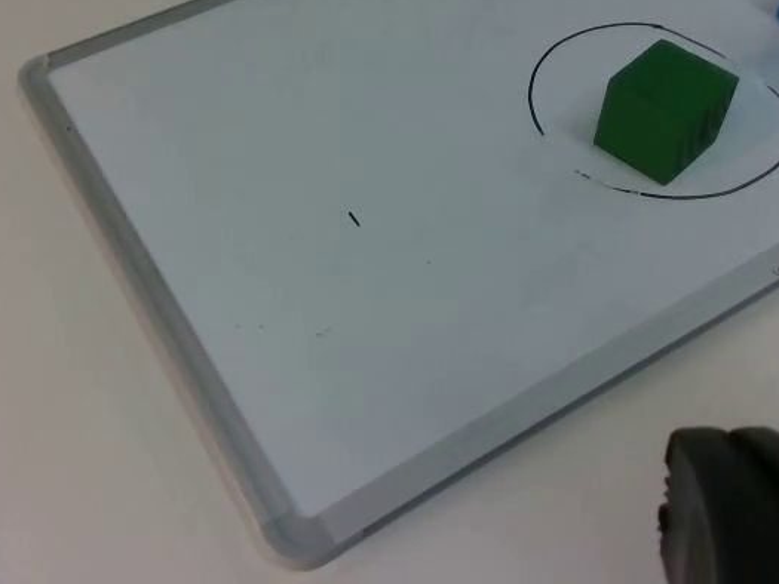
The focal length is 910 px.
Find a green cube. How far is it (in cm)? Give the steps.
Pixel: (668, 101)
Endpoints: (632, 166), (692, 54)
Size in the image = √((692 − 632)² + (166 − 54)²) = 127 px
True size ≈ 6.8 cm
Depth = focal length × true size ÷ size in the image = 910 × 6.8 ÷ 127 = 48.7 cm
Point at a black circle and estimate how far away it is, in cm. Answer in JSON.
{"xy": [625, 24], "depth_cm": 60.4}
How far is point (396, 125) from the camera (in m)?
0.553
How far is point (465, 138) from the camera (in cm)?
54.2
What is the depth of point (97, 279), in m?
0.488
